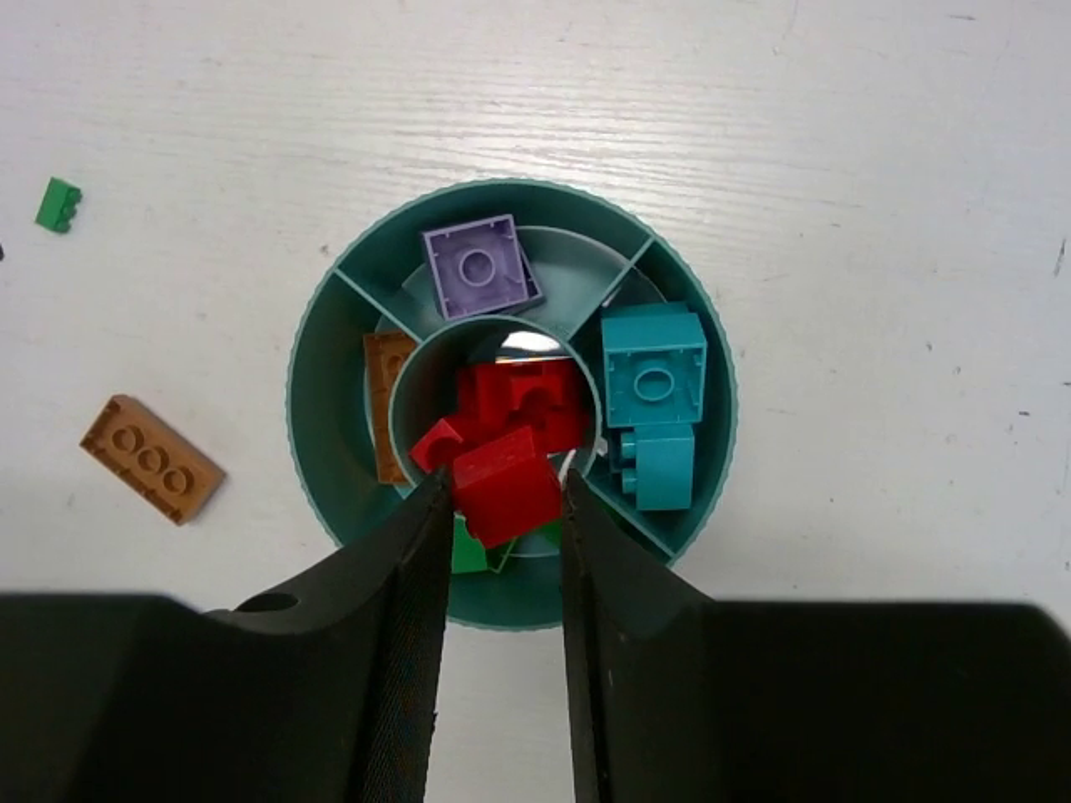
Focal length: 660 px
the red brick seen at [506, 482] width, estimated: 0.02 m.
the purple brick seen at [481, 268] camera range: 0.23 m.
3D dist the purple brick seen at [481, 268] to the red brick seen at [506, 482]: 0.12 m.
